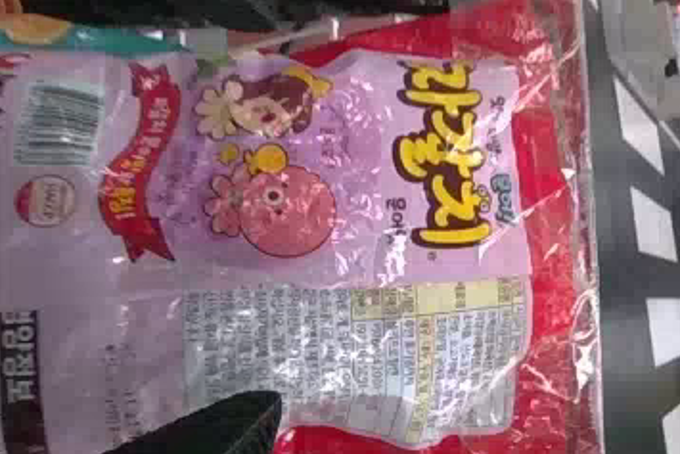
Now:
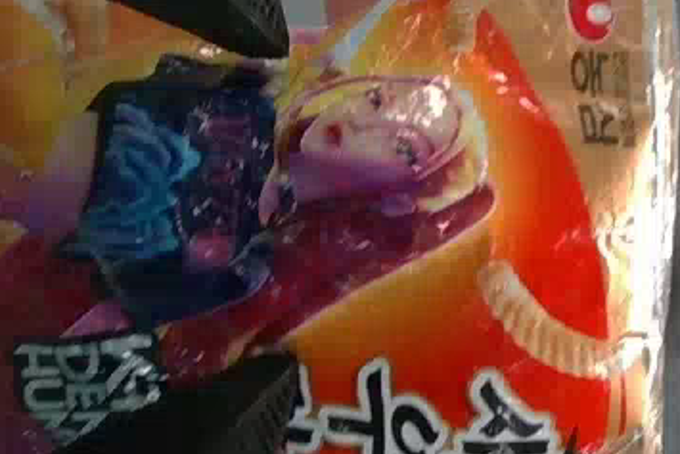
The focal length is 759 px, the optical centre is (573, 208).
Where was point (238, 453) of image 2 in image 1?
on the gripper
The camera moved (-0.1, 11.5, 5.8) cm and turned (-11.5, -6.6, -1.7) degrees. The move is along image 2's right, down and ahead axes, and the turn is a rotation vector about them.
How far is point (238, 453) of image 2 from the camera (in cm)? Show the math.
Match in image 1: it moves with the camera, so can't triangulate
Depth by eye ≈ 13.4 cm
